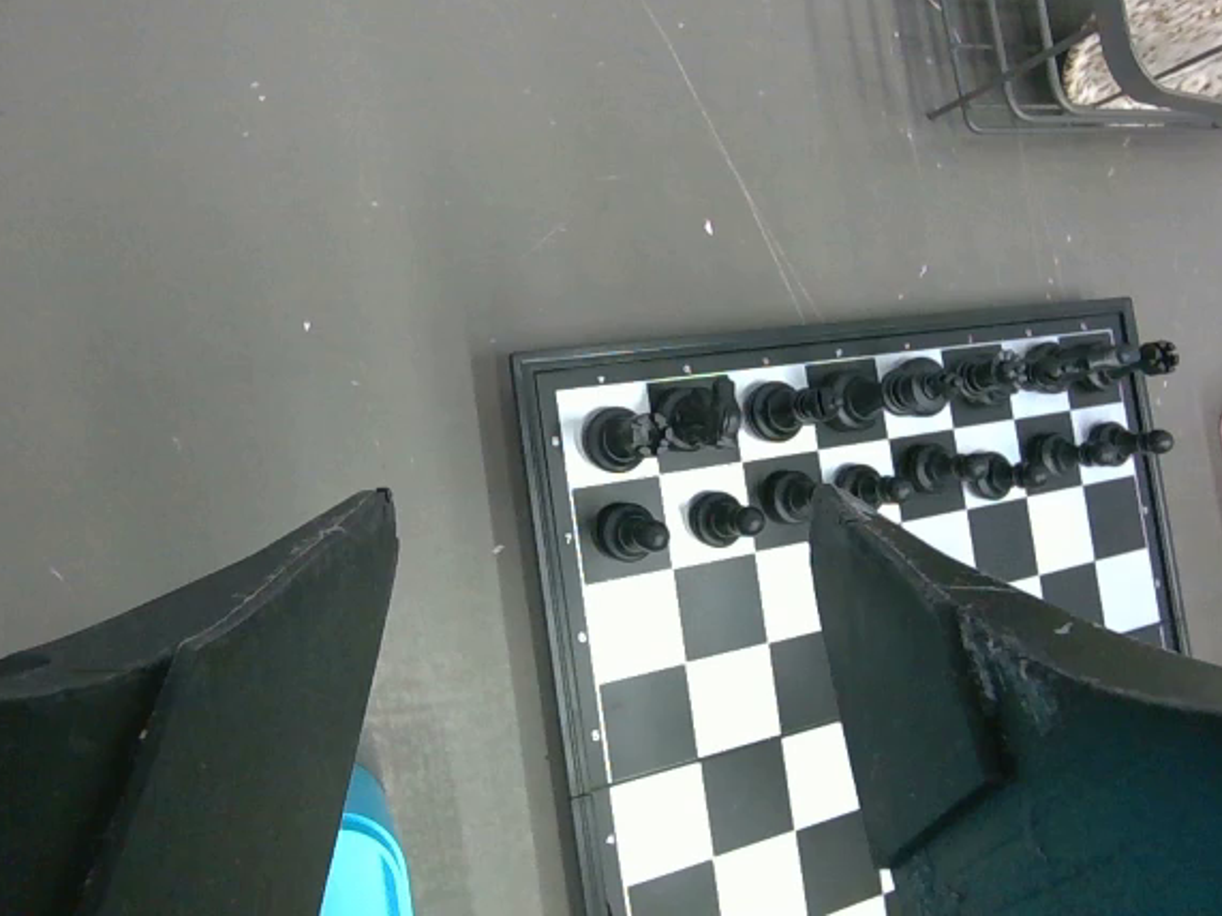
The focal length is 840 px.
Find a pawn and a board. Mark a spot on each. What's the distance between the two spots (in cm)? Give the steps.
Pawn: at (718, 518), depth: about 31.2 cm
Board: at (713, 797), depth: about 31.0 cm
Difference in the image plane: about 10.3 cm
Depth difference = 31.2 - 31.0 = 0.2 cm
Straight-line distance = sqrt(difference in the image plane^2 + depth difference^2) = sqrt(10.3^2 + 0.2^2) = 10.3 cm
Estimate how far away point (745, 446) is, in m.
0.327
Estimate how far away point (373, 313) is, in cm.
30.5
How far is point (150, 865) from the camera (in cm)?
7.2
